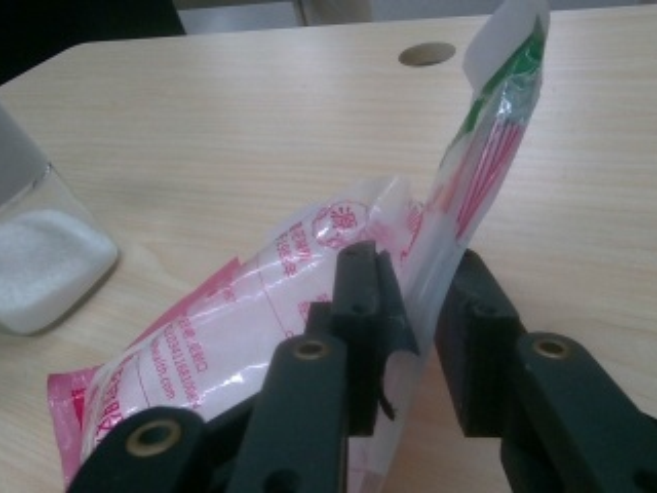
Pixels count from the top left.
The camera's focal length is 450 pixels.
Who's closer to the camera, pixel x=602, y=288 or pixel x=179, y=247?
Pixel x=602, y=288
Please tell me the depth of pixel x=235, y=163 as seen from the camera. In metres, please.
0.328m
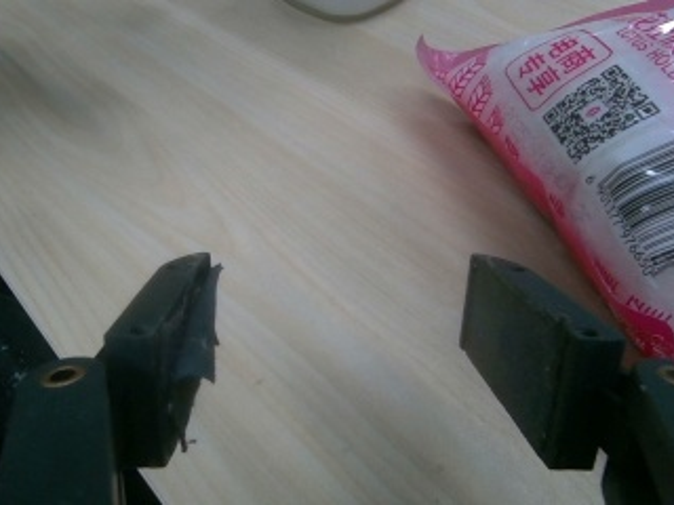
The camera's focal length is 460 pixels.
Who's closer to the camera, pixel x=329, y=468 or pixel x=165, y=118?
Pixel x=329, y=468
Please tell me the depth of pixel x=611, y=116 as seen from the camera. In metres, please.
0.123m
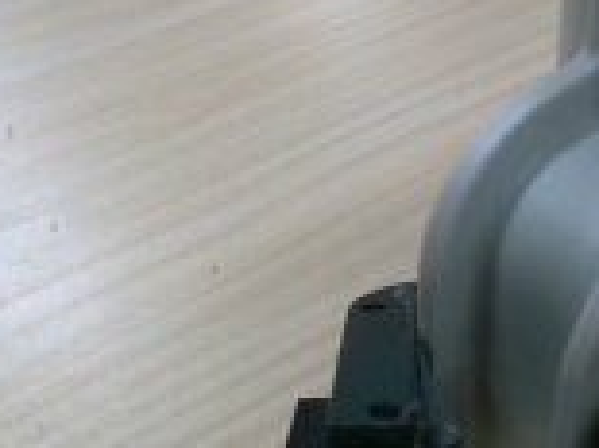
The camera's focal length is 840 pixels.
Who's closer to the camera, pixel x=102, y=9 or pixel x=454, y=79?
Pixel x=454, y=79
Please tell me the depth of pixel x=98, y=52 as seen from the camera. In metres, please.
0.312m
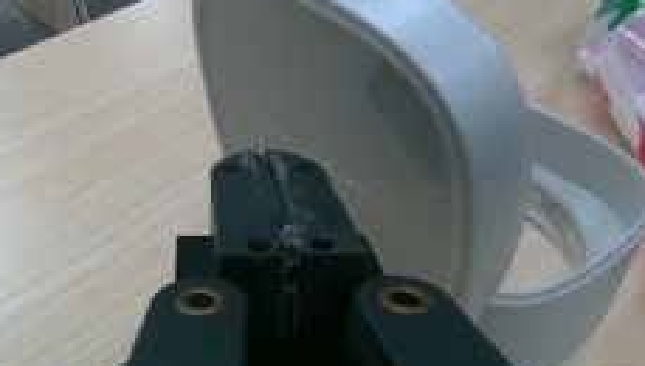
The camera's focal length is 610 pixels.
Who's closer to the camera, pixel x=49, y=4 or pixel x=412, y=249?
Pixel x=412, y=249
Please tell me the depth of pixel x=322, y=206 as seen from the camera. In metres, please.
0.093m
